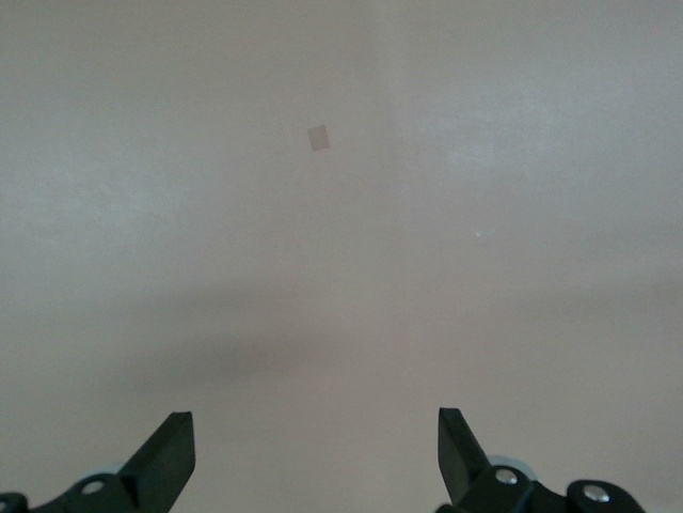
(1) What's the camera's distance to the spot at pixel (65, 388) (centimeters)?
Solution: About 59.1 centimeters.
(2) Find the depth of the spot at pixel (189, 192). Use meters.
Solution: About 0.548 meters.
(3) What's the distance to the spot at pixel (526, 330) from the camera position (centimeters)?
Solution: About 56.8 centimeters.
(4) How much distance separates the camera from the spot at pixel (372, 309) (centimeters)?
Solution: About 56.7 centimeters.
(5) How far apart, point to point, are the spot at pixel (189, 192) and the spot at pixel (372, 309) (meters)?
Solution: About 0.291 meters.
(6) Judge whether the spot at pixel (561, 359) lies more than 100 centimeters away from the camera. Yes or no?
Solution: No.
